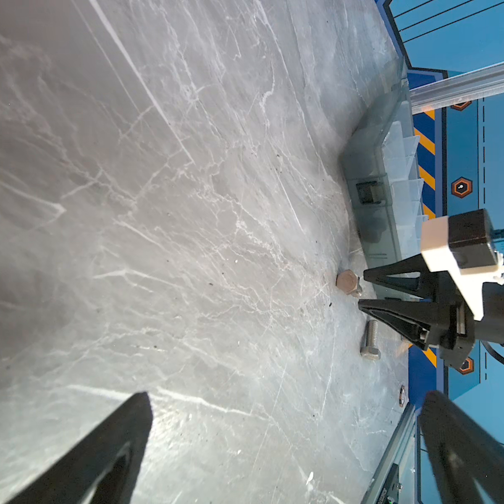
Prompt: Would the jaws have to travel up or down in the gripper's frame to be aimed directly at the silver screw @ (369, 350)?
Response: down

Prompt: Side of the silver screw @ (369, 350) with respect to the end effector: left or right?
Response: right

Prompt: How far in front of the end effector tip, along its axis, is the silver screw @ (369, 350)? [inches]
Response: about 8.9 inches

